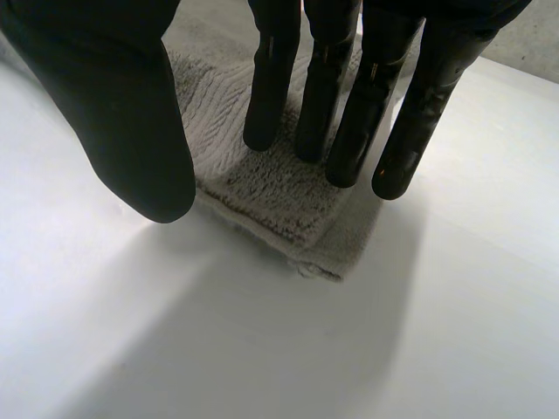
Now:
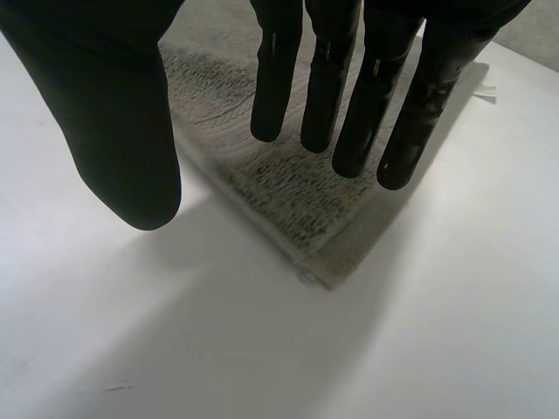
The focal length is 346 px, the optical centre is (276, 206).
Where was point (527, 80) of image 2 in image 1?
[495, 79]
